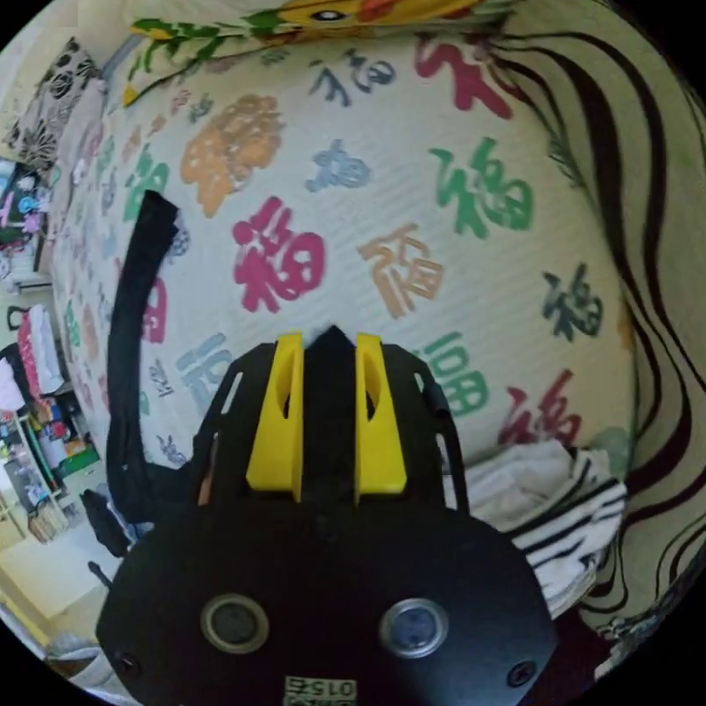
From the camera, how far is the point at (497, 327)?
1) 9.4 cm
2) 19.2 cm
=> 2) 19.2 cm
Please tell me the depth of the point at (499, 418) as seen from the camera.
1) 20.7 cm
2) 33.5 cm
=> 1) 20.7 cm
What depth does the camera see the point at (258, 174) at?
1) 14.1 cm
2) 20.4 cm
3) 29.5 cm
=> 2) 20.4 cm
